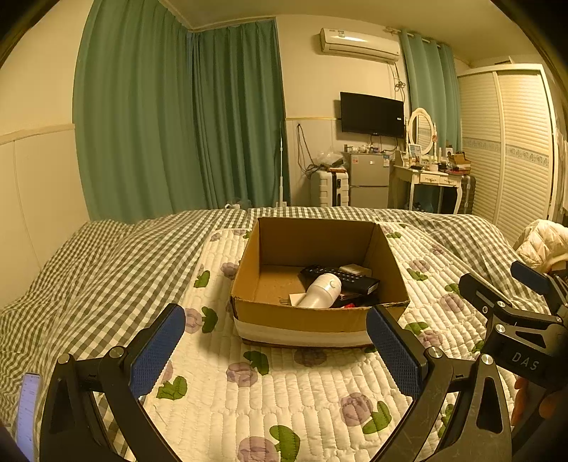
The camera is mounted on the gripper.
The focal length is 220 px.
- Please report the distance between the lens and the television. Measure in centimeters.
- Around 181.6 cm.
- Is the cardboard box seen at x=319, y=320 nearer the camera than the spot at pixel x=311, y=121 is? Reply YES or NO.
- YES
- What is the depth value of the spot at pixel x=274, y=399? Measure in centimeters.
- Estimated at 21.4 cm.
